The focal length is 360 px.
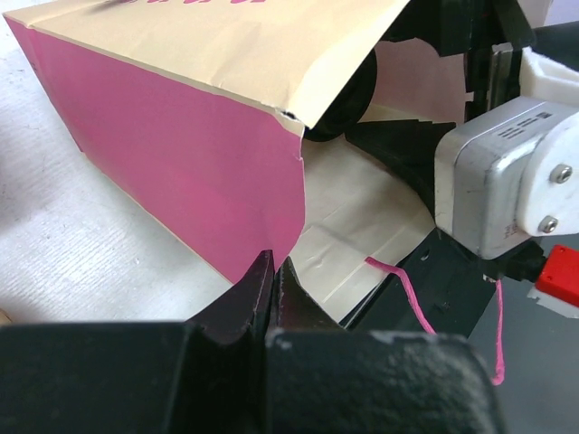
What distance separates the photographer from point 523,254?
0.406 feet

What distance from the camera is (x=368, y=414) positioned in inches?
1.14

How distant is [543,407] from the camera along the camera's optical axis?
0.490m

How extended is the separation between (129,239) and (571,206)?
1.009ft

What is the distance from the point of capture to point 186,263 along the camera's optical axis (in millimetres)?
331

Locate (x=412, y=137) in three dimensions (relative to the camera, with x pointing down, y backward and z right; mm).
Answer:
(-55, -235, 83)

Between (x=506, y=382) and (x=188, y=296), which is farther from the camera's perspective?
(x=506, y=382)

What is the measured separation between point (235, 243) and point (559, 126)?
122 millimetres

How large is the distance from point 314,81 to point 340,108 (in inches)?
6.80

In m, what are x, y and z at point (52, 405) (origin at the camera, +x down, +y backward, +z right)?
(0.015, -0.030, -0.020)

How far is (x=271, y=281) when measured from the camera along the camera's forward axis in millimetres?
110

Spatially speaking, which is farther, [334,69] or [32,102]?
[32,102]

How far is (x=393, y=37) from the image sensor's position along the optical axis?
0.599 ft

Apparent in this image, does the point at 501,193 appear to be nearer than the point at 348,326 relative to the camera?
Yes

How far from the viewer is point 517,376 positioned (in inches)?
18.97

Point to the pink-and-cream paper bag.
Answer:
(173,146)

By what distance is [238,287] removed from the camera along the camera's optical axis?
10.3cm

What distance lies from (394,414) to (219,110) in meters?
0.106
